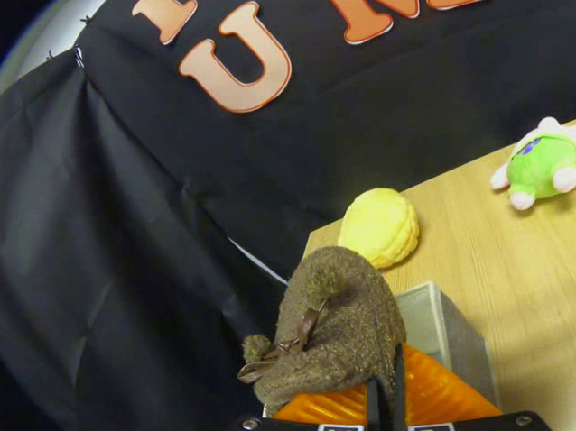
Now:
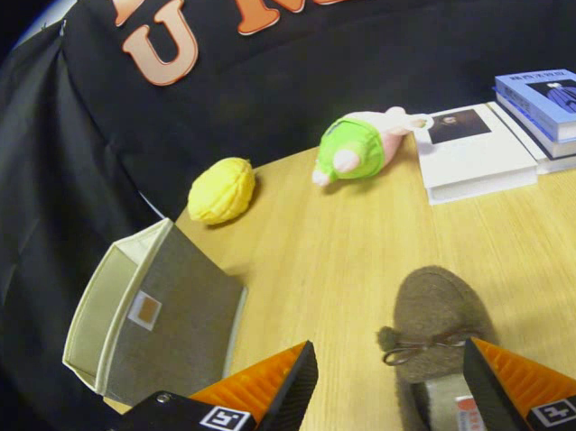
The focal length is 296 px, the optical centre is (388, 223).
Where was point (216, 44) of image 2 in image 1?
[313, 57]
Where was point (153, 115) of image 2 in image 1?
[235, 149]
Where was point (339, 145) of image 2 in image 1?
[555, 163]
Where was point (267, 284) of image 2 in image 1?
[510, 323]
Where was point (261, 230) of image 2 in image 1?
[456, 266]
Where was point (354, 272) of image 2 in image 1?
out of view
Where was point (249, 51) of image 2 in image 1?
[355, 66]
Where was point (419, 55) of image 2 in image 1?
[540, 63]
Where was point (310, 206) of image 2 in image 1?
[508, 232]
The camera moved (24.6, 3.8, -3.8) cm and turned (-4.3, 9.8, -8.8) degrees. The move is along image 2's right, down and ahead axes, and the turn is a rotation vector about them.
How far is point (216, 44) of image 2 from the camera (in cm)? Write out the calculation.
In image 1: (313, 57)
Lens distortion: too large to triangulate
Estimated depth ≈ 52.4 cm
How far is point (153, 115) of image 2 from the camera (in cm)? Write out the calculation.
In image 1: (235, 149)
Lens distortion: too large to triangulate
Estimated depth ≈ 66.0 cm
